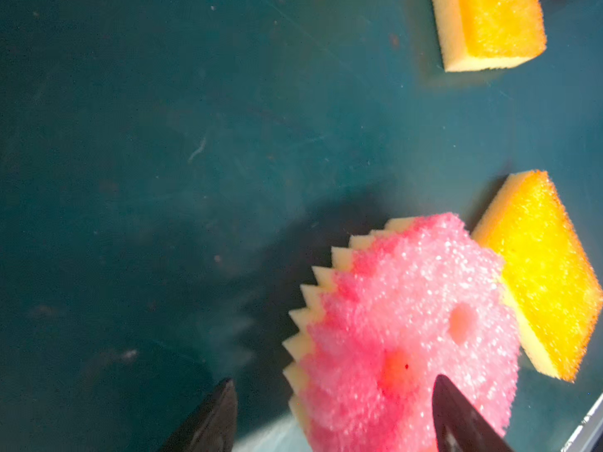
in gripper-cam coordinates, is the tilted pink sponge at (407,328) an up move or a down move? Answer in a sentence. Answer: To face the tilted pink sponge at (407,328) head-on, the arm should shift in its camera frame up.
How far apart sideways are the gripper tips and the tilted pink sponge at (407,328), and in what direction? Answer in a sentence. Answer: The sideways correction needed to align the end effector with the tilted pink sponge at (407,328) is 27mm to the right.
